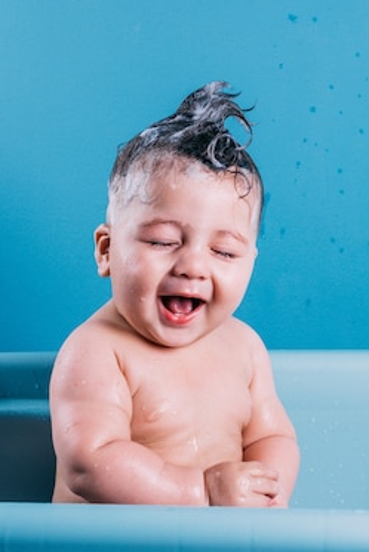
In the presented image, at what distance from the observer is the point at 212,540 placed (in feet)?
2.24

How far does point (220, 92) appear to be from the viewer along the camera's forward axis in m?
1.17

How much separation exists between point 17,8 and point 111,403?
67cm

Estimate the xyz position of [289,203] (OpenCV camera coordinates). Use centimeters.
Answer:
(15, -10, 146)

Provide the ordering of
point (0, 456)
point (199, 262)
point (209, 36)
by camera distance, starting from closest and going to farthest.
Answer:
point (199, 262) < point (0, 456) < point (209, 36)

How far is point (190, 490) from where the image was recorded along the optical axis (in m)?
0.97

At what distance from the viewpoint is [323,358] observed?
1.28m

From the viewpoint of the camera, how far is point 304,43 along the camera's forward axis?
1440 mm

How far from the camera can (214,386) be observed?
1.13 meters

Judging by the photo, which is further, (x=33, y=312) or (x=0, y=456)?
(x=33, y=312)

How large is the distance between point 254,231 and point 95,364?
21 centimetres

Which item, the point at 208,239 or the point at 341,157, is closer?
the point at 208,239

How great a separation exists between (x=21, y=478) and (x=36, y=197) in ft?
1.39

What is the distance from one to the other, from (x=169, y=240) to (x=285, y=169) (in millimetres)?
466

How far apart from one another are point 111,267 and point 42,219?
16.2 inches

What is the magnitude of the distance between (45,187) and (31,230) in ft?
0.21

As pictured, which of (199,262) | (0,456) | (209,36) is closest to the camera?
(199,262)

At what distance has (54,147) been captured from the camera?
1.46 m

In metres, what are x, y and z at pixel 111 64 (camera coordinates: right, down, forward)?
(-0.10, -0.29, 1.46)

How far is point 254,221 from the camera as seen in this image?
42.7 inches

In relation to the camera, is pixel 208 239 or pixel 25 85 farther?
pixel 25 85

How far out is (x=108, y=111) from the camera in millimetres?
1457

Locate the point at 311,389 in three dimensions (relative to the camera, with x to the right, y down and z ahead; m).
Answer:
(0.15, 0.14, 1.27)
